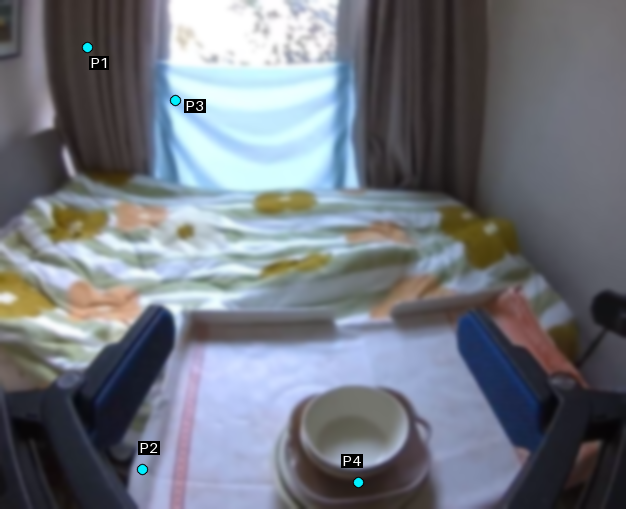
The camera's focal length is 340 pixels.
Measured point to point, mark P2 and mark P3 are 1573 mm apart.
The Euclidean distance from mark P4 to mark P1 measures 1738 mm.
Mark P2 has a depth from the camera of 325 mm.
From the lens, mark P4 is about 291 mm away.
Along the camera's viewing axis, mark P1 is 1047 mm out.
